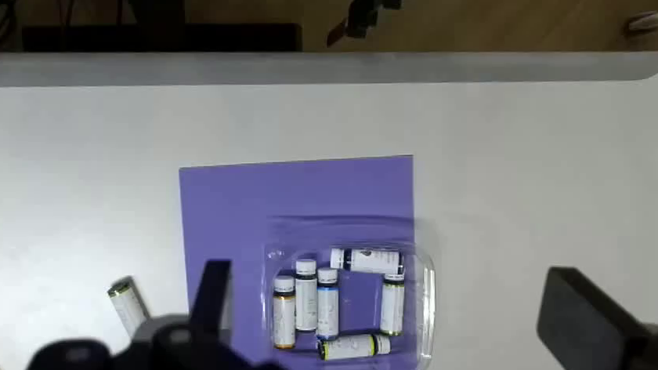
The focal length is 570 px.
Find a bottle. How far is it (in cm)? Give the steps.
Pixel: (326, 274)
Endpoints: (327, 268), (327, 339)
Size in pixels = 339 − 268 = 71 px
Physical size ≈ 7.8 cm
Depth = focal length × physical size ÷ size in pixels = 570 × 7.8 ÷ 71 = 62.6 cm
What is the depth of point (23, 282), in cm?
59.8
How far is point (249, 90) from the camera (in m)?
0.610
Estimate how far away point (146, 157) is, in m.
0.602
